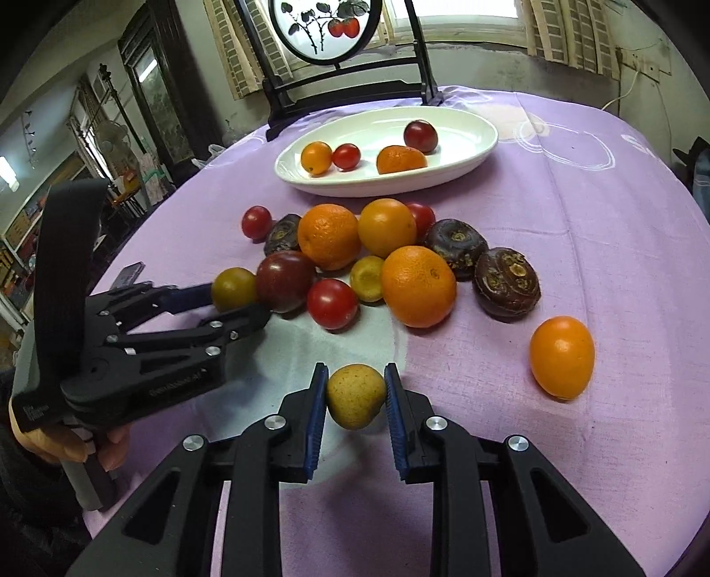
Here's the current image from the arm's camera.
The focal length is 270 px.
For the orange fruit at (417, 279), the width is four centimetres.
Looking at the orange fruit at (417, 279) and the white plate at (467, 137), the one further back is the white plate.
